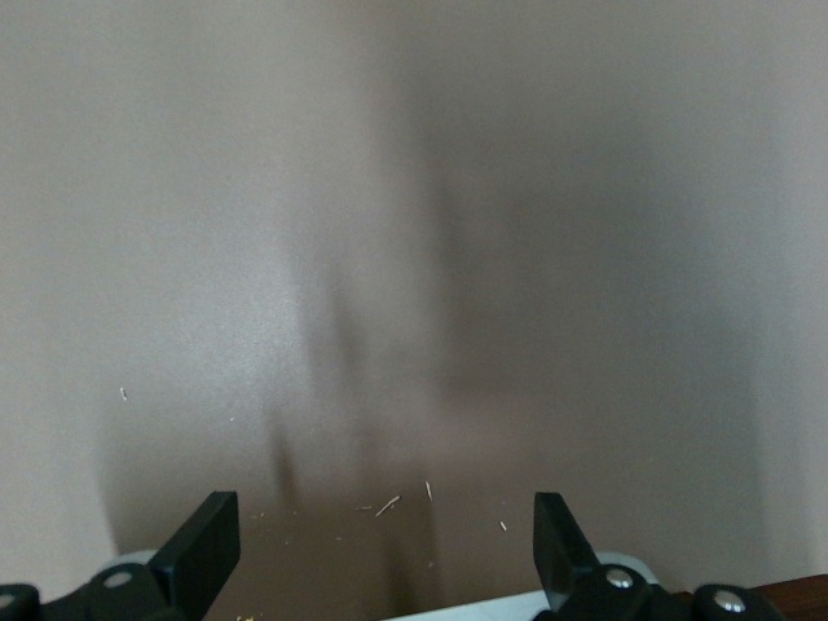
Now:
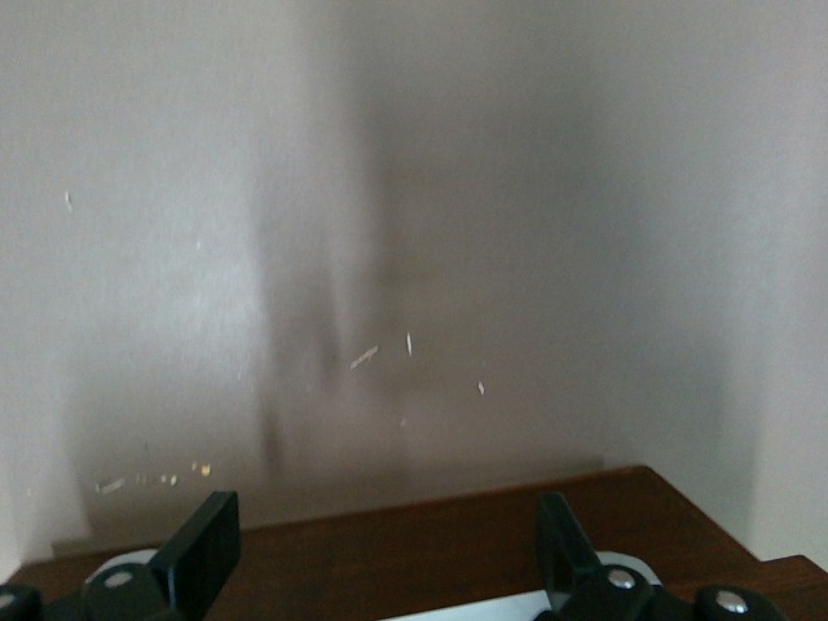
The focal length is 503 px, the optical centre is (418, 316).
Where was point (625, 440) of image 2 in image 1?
[662, 567]
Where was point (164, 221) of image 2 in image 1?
[202, 401]
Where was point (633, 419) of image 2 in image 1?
[667, 546]
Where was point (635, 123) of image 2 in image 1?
[627, 263]
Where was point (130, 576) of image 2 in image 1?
on the gripper
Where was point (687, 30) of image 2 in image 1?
[665, 174]
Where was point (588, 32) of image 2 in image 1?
[568, 190]
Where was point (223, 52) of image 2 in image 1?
[243, 254]
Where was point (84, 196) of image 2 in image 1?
[135, 386]
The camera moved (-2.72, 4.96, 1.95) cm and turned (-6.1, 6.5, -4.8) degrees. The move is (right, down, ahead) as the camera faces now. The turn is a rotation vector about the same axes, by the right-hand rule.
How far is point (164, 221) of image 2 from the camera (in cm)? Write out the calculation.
Same point in image 1: (202, 401)
Lens distortion: small
Without the rotation = (202, 401) rotated by (6.1, -6.5, 4.8) degrees = (129, 328)
Parallax in y = 328 − 221 = 107 px
Pixels from centre = 328 − 316 = 12 px
Depth = (focal length × move down − pixels from centre × move ahead) ÷ parallax = (503 × 4.96 − 12 × 1.95) ÷ 107 = (2494.88 − 23.4) ÷ 107 = 2471.48 ÷ 107 = 23.1 cm
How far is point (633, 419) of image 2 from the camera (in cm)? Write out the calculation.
Same point in image 1: (667, 546)
Lens distortion: small
Without the rotation = (667, 546) rotated by (6.1, -6.5, 4.8) degrees = (575, 491)
Parallax in y = 491 − 419 = 72 px
Pixels from centre = 491 − 316 = 175 px
Depth = (focal length × move down − pixels from centre × move ahead) ÷ parallax = (503 × 4.96 − 175 × 1.95) ÷ 72 = (2494.88 − 341.25) ÷ 72 = 2153.63 ÷ 72 = 29.9 cm
